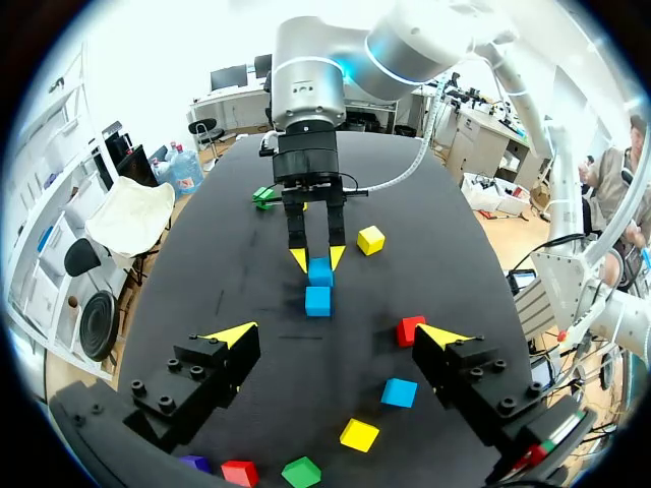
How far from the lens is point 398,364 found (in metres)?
0.234

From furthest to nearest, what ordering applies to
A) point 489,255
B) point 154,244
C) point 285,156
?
point 154,244 → point 489,255 → point 285,156

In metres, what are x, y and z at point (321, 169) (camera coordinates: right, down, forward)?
(-0.013, -0.074, 0.190)

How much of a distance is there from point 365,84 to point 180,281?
399 mm

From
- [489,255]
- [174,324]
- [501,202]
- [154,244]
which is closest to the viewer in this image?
[174,324]

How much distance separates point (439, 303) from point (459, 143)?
6.705 ft

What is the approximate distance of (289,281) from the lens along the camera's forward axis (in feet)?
1.006

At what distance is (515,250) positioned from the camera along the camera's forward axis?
136.7 cm

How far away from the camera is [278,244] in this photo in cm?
34.9

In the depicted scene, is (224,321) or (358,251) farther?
(358,251)

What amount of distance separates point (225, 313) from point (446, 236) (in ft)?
1.318

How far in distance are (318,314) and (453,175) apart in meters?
2.175

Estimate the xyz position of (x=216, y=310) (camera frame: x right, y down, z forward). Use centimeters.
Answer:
(-17.3, 9.0, 26.8)

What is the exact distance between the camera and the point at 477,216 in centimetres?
160.5

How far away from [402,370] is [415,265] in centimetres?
16.8

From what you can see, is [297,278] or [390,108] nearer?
[297,278]

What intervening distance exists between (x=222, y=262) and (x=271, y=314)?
0.129 m

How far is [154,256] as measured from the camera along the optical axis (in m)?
1.125

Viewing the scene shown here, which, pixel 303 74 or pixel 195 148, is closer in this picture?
pixel 303 74

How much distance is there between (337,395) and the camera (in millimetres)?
209

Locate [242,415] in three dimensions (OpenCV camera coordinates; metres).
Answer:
(-0.111, 0.200, 0.181)

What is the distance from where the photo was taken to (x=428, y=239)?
0.367m

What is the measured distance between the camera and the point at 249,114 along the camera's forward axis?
253.1 cm
